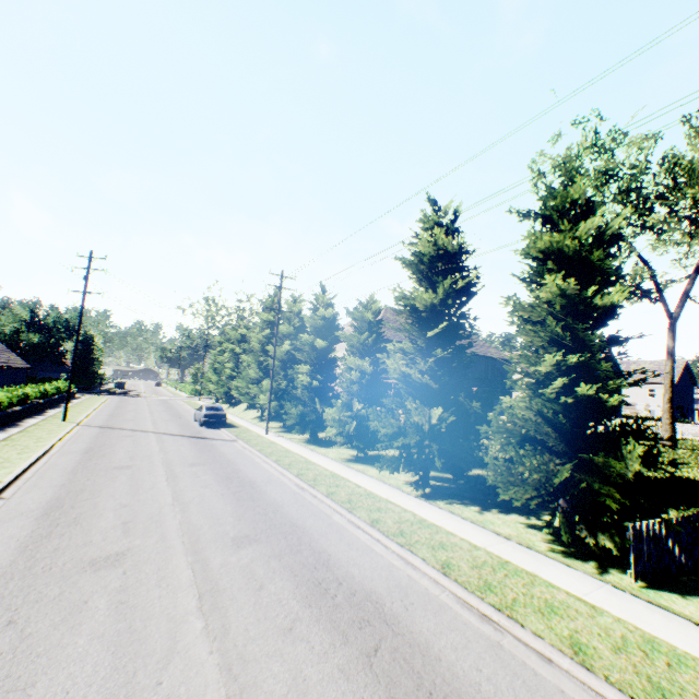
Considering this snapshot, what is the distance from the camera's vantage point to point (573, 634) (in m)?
5.67

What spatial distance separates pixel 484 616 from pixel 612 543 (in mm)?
3963

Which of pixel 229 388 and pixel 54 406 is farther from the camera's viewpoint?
pixel 229 388

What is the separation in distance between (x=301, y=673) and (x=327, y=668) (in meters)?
0.34

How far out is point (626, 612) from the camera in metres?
6.40

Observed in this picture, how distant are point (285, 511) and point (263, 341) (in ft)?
79.5

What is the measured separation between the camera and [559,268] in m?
10.0

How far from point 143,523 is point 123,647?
4521 millimetres

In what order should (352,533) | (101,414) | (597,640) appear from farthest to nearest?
1. (101,414)
2. (352,533)
3. (597,640)

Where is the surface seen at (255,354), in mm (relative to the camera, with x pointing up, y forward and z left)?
(-465, 33094, 8946)

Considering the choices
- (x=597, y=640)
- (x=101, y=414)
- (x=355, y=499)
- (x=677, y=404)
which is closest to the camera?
(x=597, y=640)

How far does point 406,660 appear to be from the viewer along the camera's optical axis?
4.98 metres

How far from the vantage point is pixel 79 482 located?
38.3 ft

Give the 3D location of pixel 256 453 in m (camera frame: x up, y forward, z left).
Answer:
(-5.45, 18.25, 4.88)

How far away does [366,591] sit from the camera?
661cm

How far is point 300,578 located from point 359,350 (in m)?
13.3

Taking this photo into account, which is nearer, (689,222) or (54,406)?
(689,222)

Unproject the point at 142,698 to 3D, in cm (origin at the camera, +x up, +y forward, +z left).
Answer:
(-407, 407, 241)

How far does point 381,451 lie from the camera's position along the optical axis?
21.2 metres

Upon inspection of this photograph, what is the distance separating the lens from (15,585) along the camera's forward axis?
5.96 meters

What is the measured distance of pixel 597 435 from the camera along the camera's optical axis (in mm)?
10133

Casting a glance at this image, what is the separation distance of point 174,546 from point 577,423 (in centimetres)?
1056

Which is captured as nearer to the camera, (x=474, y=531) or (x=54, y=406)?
(x=474, y=531)
